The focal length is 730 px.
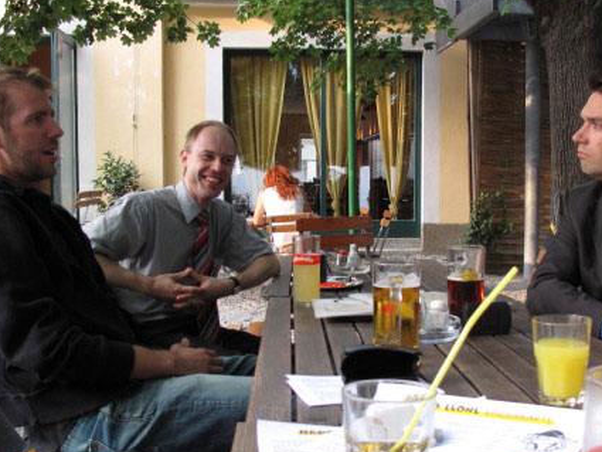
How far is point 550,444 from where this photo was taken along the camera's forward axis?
1153 millimetres

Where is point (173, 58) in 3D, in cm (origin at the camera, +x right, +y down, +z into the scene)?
(-168, -221, 1002)

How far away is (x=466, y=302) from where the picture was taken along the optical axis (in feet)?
7.28

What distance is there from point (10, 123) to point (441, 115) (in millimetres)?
8276

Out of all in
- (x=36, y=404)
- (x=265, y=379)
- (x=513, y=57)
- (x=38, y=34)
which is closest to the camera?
(x=265, y=379)

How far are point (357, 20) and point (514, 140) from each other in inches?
114

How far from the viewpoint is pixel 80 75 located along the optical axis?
9871mm

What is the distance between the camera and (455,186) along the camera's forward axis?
10.1 metres

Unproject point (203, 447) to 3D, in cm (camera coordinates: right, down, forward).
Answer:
(-27, 62, 206)

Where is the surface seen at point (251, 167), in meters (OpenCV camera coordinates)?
(-0.70, -0.83, 10.65)

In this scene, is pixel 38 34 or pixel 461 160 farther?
pixel 461 160

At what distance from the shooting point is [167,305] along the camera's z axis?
318 cm

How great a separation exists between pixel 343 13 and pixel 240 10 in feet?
3.70

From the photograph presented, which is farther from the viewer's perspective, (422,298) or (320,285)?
(320,285)

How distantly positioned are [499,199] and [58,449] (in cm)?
832

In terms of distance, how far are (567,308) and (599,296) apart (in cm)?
32

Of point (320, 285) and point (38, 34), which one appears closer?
point (320, 285)

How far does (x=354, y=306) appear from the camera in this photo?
252 centimetres

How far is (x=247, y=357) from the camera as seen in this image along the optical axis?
2.64 m

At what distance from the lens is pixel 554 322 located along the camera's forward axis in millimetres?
1515

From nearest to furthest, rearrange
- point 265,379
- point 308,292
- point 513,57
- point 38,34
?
1. point 265,379
2. point 308,292
3. point 38,34
4. point 513,57

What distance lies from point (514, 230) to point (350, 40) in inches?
204

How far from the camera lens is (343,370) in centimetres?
153
